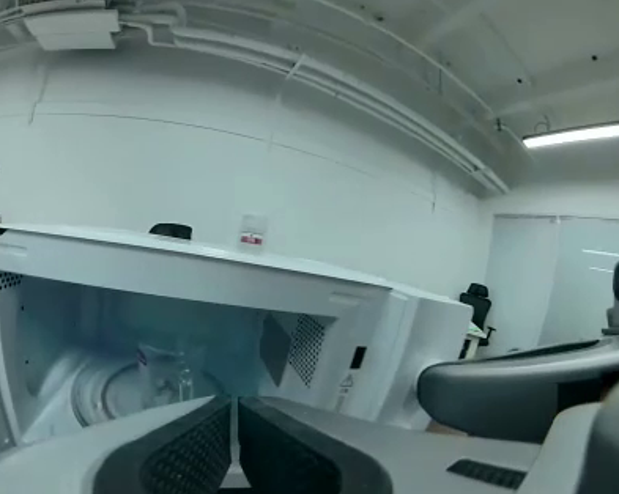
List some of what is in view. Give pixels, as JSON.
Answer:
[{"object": "clear glass cup", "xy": [159, 372]}]

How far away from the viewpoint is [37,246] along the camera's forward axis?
0.10 metres

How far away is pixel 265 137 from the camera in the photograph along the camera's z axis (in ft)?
7.79

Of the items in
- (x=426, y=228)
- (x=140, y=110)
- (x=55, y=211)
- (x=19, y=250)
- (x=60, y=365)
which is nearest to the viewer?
(x=19, y=250)

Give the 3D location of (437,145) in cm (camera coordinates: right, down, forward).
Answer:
(161.4, -125.3, 291.4)

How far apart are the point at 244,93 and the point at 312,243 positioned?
5.729 ft

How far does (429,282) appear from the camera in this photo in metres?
3.40

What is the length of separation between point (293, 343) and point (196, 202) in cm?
215.3

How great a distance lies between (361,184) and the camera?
113.08 inches

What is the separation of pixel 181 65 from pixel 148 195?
1480mm

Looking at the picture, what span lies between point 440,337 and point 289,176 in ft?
7.97

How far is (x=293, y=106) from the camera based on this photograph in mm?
2521

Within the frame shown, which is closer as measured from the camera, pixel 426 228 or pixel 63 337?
pixel 63 337

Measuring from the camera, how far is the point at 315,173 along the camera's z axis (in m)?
2.62

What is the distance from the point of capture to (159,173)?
75.26 inches

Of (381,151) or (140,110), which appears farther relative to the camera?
(381,151)

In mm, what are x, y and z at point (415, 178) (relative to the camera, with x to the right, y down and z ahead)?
(1434, -921, 3267)

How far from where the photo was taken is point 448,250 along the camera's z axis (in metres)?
3.57
